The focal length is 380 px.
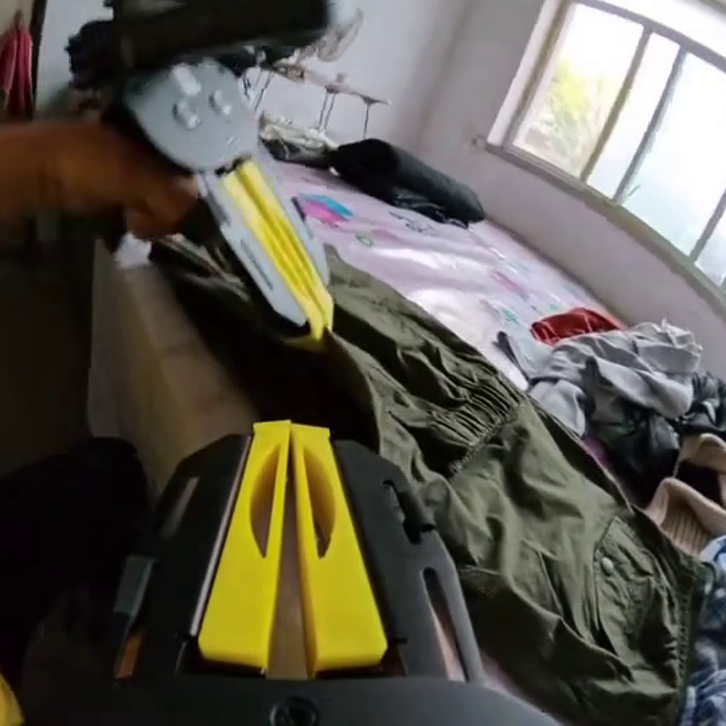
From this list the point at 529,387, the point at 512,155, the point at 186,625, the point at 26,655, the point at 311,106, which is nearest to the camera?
the point at 186,625

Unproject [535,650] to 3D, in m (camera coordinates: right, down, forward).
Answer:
(0.153, 0.218, 0.236)

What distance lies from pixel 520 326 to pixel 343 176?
1140mm

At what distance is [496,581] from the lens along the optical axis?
244 millimetres

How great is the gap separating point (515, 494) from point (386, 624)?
1.231ft

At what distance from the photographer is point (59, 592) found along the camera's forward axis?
283 millimetres

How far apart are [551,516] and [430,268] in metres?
0.735

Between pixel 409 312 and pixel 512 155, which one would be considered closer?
pixel 409 312

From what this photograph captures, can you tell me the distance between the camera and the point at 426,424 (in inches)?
13.78

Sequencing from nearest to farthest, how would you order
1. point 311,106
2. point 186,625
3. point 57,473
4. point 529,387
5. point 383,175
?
point 186,625
point 57,473
point 529,387
point 383,175
point 311,106

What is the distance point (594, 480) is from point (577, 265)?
8.120ft

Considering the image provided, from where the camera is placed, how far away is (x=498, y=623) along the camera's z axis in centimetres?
24.2

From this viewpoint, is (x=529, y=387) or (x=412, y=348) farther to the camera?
(x=529, y=387)

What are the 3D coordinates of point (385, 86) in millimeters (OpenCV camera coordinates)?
(273, -2140, 2579)

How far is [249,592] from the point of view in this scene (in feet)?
0.193

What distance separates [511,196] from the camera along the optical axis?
2.721m

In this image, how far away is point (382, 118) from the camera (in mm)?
2770

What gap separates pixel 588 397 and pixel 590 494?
11.71 inches

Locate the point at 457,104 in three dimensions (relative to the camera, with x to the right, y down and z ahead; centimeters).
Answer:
(87.7, -215.3, 280.5)

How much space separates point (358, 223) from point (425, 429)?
84.5cm

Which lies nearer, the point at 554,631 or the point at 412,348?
the point at 554,631

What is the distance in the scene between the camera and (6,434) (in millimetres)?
865

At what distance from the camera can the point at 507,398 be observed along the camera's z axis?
43.4 cm
